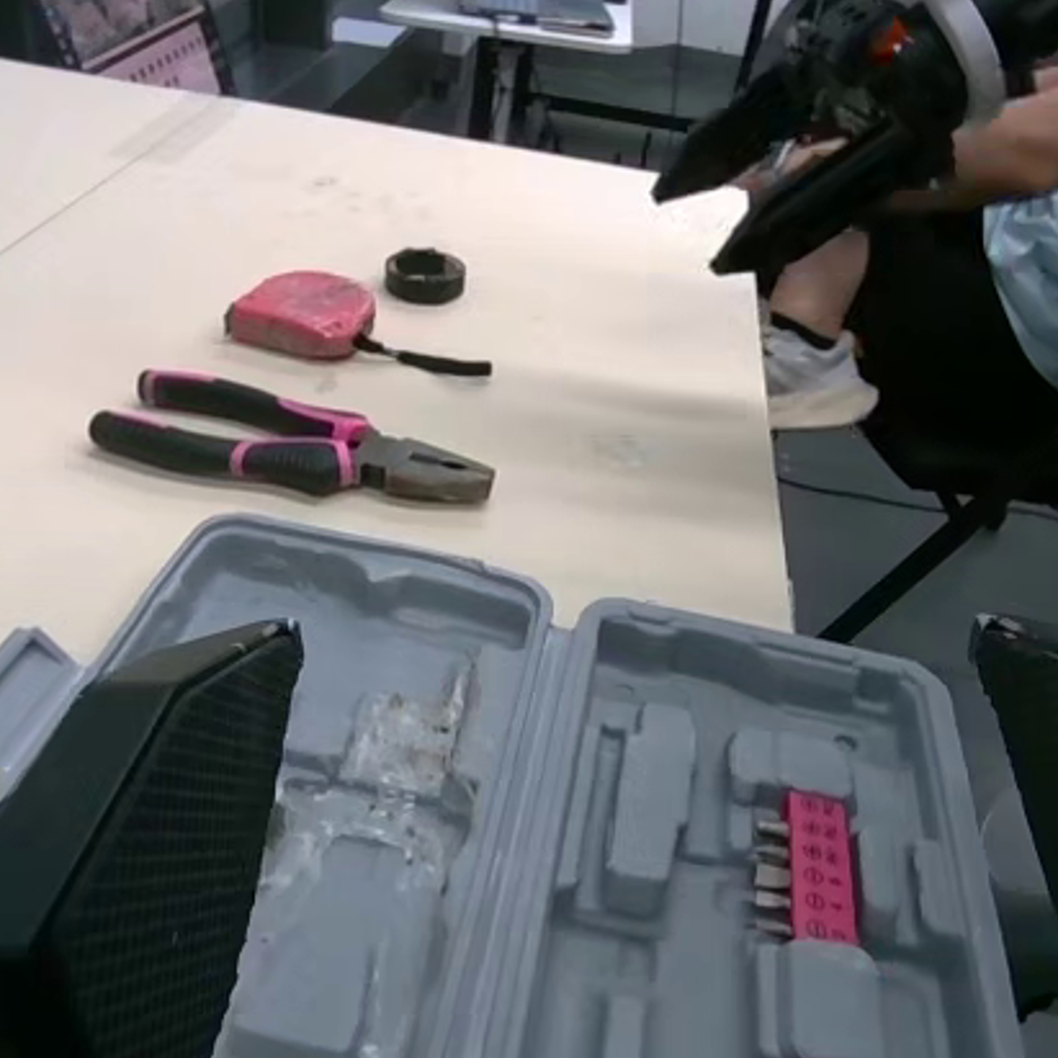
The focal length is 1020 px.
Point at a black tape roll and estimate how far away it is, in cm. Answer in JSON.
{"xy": [423, 276], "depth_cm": 52.3}
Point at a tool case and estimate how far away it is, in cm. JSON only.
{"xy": [526, 966], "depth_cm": 22.6}
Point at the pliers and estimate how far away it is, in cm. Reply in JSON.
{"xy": [325, 451], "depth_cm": 38.0}
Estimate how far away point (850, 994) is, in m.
0.228
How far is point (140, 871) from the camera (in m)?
0.066
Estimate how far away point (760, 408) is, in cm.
48.8
